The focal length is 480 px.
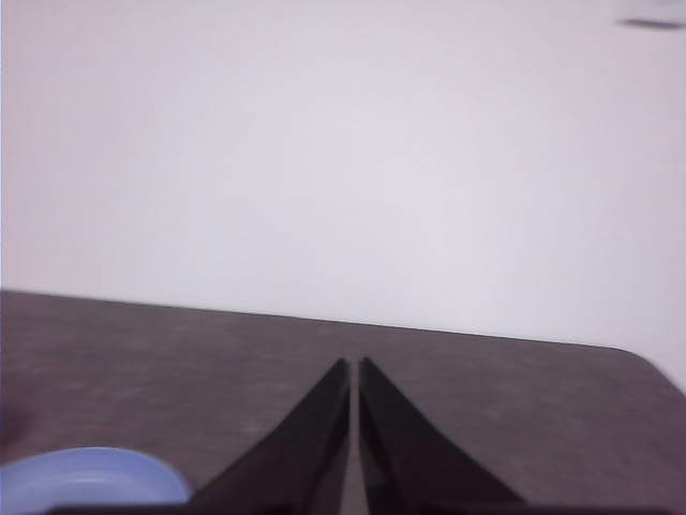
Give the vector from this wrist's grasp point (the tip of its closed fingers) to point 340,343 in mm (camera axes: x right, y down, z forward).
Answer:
(-18, 100, 590)

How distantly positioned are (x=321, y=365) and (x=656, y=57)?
1.978 ft

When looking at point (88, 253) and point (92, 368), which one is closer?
point (92, 368)

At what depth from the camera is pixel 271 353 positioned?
666 millimetres

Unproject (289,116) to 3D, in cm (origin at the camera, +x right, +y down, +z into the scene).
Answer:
(-8.8, -19.9, 68.8)

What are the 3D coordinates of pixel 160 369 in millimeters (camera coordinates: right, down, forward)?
(-238, 142, 605)

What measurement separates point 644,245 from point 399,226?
1.184 feet

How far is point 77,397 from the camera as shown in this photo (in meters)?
0.539

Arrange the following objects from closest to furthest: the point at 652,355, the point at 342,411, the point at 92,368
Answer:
the point at 342,411 < the point at 92,368 < the point at 652,355

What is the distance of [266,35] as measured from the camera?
653 mm

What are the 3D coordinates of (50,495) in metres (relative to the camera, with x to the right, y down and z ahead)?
(-0.248, 0.197, 0.397)

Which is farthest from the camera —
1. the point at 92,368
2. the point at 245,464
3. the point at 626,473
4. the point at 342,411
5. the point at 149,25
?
the point at 149,25

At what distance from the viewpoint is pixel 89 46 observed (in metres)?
0.670

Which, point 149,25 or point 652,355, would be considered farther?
point 652,355

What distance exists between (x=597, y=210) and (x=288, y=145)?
0.457m

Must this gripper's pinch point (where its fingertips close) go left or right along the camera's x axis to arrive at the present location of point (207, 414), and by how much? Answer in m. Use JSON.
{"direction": "left", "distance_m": 0.159}

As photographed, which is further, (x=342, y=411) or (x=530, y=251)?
(x=530, y=251)

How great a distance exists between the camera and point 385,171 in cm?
70.4

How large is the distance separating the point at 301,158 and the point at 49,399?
43.2cm

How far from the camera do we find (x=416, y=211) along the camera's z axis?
28.39 inches

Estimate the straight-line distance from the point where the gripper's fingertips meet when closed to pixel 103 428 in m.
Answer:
0.474

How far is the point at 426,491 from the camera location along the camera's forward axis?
67mm

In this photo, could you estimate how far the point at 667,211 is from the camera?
2.292 feet

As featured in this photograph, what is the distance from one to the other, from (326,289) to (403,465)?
2.293 feet

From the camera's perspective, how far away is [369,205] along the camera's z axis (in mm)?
723

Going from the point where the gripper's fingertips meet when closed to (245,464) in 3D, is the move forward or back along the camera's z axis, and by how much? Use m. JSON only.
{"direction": "back", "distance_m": 0.049}

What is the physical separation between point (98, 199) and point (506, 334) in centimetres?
67.3
